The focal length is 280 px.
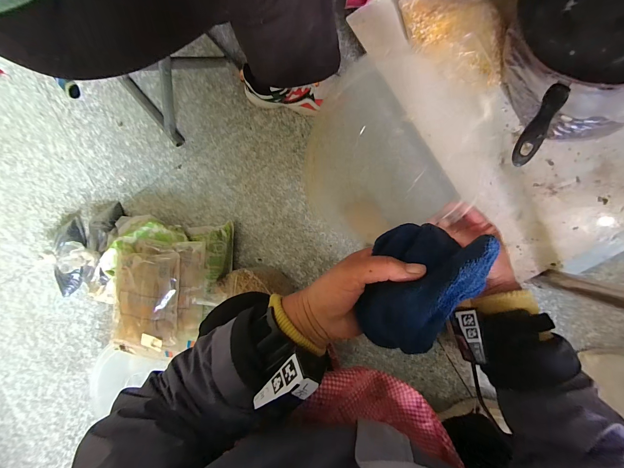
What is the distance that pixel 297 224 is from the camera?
27.65 inches

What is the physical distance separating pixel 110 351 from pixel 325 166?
0.685m

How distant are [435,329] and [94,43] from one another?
1.759ft

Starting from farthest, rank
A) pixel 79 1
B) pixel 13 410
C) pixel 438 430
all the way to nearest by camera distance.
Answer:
pixel 13 410 > pixel 438 430 > pixel 79 1

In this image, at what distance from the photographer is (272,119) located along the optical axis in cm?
70.8

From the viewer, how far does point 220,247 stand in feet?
2.204

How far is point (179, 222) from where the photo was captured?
2.477 ft

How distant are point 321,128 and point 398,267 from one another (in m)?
0.543

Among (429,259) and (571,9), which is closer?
(429,259)

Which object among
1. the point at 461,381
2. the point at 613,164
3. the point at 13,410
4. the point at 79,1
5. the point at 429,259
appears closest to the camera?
the point at 429,259

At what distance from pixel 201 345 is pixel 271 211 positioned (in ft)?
1.501

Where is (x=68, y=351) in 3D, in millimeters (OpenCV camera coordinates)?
(-720, 346, 819)

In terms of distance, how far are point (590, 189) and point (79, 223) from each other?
3.922ft

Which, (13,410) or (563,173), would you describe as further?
(13,410)

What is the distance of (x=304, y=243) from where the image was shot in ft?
2.310

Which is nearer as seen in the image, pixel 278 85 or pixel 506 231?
pixel 506 231

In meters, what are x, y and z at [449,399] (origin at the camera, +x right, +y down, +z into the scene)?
(0.328, 0.396, 0.664)

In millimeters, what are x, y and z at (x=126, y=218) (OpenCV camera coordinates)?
(-521, -44, 777)

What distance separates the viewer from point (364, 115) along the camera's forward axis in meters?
0.644

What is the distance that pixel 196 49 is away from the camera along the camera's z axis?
0.731 metres

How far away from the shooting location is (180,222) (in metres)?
0.757

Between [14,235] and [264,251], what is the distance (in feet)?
2.511

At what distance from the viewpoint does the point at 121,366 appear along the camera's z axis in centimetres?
67.0
